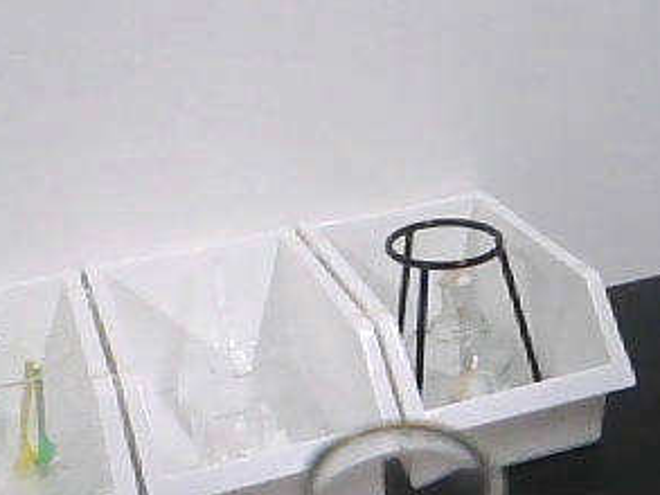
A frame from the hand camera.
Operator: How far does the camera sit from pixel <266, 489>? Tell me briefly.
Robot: I'd estimate 0.655 m.
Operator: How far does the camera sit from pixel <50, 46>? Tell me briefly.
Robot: I'd estimate 0.757 m.
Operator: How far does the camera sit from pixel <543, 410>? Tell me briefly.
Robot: I'd estimate 0.694 m.
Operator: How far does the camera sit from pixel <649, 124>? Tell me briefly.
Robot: I'd estimate 0.926 m.
